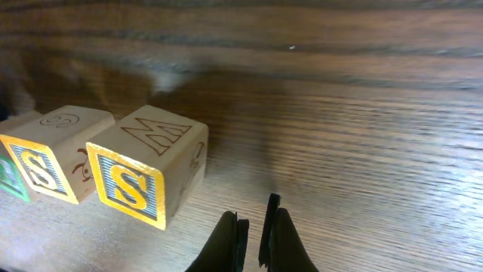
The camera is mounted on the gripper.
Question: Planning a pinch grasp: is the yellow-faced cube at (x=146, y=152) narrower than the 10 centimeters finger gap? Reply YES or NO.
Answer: YES

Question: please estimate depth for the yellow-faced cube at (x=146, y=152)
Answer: 77 millimeters

